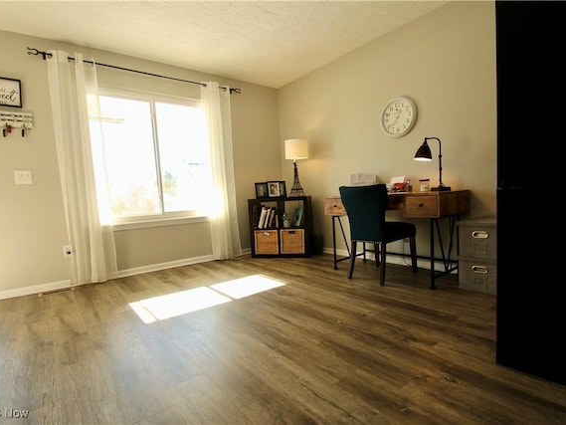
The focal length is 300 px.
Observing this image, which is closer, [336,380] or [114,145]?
[336,380]

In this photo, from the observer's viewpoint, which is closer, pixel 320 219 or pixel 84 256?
pixel 84 256

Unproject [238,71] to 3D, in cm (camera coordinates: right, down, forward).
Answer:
(-58, -185, 400)

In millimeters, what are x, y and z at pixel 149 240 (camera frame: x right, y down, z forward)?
(-1569, 329, 3642)

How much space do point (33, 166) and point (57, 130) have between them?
403 mm

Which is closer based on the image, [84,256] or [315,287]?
[315,287]

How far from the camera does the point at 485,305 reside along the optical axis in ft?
6.73

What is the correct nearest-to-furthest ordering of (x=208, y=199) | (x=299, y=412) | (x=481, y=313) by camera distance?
(x=299, y=412) < (x=481, y=313) < (x=208, y=199)

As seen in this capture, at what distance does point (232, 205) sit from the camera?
13.7 ft

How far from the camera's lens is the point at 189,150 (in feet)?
13.1

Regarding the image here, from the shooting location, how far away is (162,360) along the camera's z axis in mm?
1606

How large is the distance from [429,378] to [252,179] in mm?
3565

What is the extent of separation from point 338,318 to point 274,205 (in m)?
2.75

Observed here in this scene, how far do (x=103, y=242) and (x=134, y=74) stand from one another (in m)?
1.92

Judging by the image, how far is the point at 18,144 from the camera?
2888mm

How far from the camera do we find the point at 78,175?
3.10 m

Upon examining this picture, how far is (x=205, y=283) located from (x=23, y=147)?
2.11 metres

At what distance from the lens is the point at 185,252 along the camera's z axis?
3.92m

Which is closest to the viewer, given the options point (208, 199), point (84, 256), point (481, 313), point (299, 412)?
point (299, 412)

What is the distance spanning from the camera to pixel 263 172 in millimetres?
4589

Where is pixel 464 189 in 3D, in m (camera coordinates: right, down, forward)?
(1.63, -0.21, 2.69)

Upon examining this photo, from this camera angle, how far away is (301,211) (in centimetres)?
410

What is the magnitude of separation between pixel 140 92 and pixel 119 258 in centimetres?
191
